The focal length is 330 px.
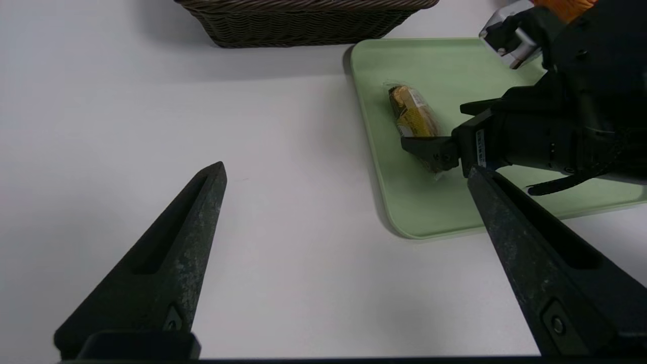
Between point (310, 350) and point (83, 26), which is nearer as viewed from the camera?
point (310, 350)

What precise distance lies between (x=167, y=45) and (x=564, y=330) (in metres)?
0.453

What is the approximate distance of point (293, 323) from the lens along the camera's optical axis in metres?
0.308

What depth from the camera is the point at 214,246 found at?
0.322 meters

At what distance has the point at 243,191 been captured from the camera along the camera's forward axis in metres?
0.346

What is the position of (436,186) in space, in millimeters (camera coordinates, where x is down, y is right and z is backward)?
(3, 134, -382)

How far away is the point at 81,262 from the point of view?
0.980 ft

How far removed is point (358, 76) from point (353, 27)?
0.059 metres

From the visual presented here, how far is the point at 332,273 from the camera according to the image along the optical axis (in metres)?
0.330

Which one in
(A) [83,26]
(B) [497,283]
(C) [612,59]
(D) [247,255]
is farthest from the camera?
(A) [83,26]

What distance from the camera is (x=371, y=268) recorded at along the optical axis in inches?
13.30

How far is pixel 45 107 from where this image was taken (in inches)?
13.59

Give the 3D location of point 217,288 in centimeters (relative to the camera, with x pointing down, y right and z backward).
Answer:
(10.0, -10.0, -30.9)

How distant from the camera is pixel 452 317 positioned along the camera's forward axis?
33.3cm

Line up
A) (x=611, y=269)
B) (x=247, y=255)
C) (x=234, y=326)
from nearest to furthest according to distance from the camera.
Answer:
(x=611, y=269) → (x=234, y=326) → (x=247, y=255)

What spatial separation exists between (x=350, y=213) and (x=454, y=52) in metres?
0.290

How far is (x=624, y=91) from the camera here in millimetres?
194

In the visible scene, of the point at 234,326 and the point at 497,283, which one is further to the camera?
the point at 497,283

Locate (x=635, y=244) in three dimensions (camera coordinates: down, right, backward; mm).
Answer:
(74, 384, -397)

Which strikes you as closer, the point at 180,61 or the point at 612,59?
the point at 612,59

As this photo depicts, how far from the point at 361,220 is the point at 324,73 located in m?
0.196

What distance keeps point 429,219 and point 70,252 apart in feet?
1.188
